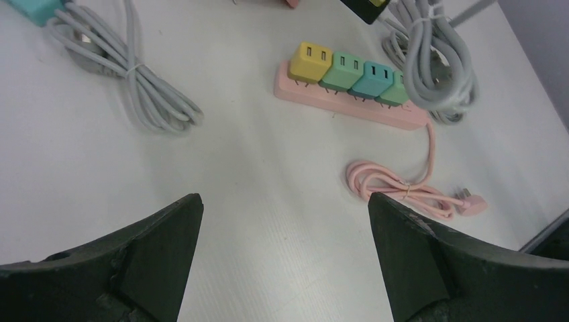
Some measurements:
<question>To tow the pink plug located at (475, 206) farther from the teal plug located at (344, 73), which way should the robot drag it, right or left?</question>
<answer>right</answer>
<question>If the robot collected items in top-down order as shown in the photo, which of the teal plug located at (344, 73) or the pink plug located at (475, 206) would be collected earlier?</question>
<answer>the teal plug</answer>
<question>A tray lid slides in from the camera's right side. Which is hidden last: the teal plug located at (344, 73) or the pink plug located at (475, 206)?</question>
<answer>the teal plug</answer>
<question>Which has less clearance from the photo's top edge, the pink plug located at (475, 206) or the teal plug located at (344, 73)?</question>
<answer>the teal plug</answer>
